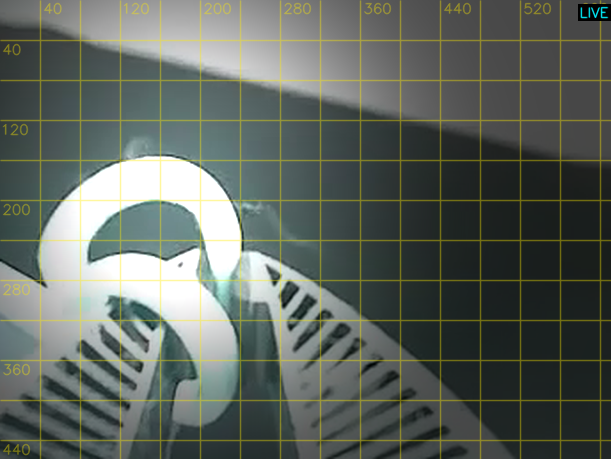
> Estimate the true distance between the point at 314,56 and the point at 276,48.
The distance is about 26 mm.
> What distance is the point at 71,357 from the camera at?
Looks like 107 mm.
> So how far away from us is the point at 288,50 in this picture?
The camera is 504 mm from the point at 288,50.
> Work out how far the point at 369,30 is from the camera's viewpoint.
473 mm, roughly.
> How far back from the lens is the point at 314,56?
About 502 mm.
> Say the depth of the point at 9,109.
Around 525 mm.
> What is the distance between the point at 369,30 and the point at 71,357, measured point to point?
roughly 396 mm
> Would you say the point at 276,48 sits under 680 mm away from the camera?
yes
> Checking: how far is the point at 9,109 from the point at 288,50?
Somewhere around 191 mm.
